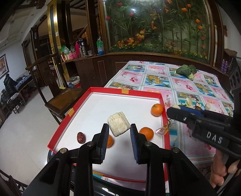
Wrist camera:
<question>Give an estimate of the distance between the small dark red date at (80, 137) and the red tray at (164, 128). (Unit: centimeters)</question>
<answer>19.0 cm</answer>
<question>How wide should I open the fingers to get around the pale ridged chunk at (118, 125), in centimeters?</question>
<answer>2.4 cm</answer>
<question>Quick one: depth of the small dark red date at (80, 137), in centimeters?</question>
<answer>18.7 cm</answer>
